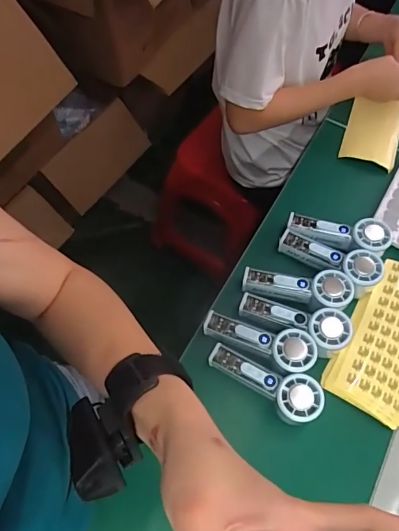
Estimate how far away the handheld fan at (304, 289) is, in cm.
61.9
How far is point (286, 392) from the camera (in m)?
0.54
